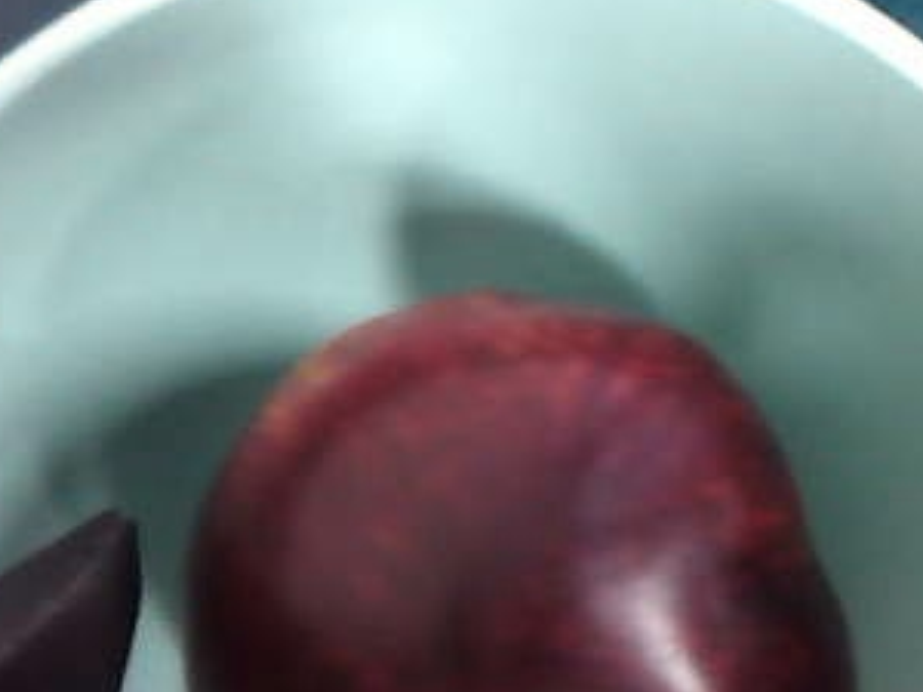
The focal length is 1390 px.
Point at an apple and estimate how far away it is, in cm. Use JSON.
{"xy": [521, 659], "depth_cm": 10.2}
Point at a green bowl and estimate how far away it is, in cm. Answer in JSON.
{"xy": [355, 112], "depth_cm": 14.4}
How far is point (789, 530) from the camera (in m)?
0.116
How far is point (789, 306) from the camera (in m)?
0.156
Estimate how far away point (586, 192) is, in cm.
15.9
